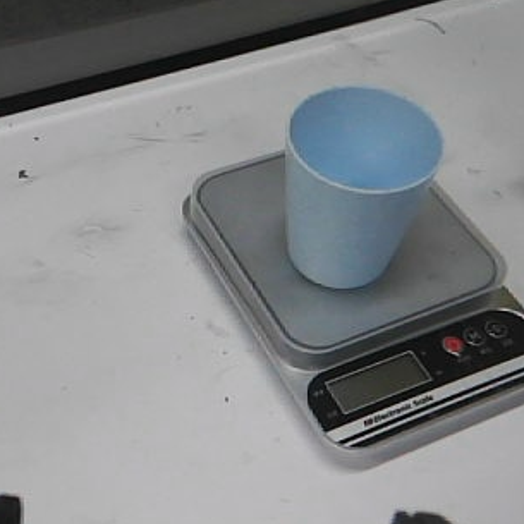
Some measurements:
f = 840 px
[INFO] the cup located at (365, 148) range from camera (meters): 0.444
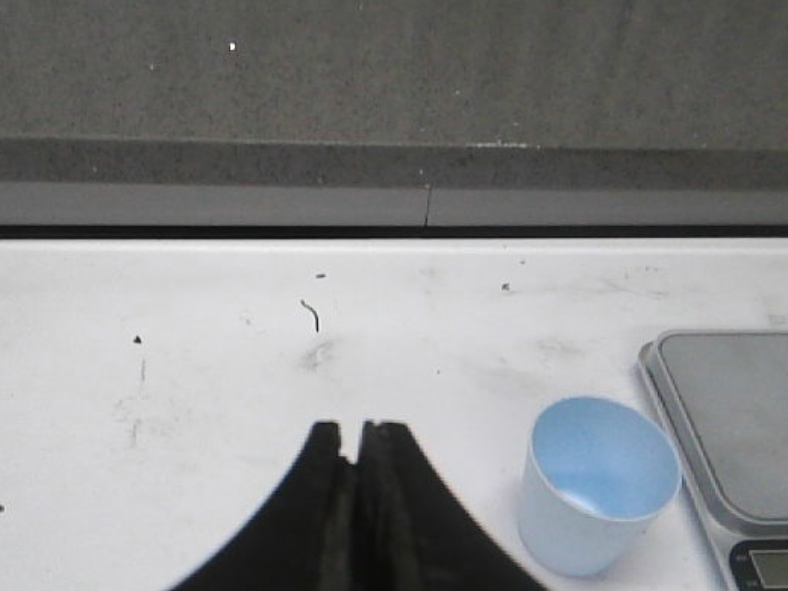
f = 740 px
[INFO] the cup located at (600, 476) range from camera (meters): 0.441
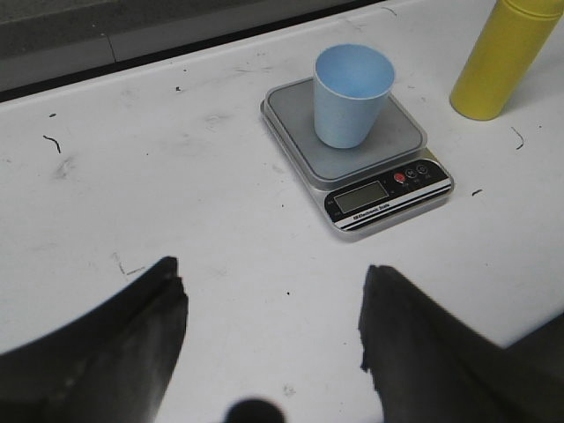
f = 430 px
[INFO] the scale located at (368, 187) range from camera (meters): 0.446
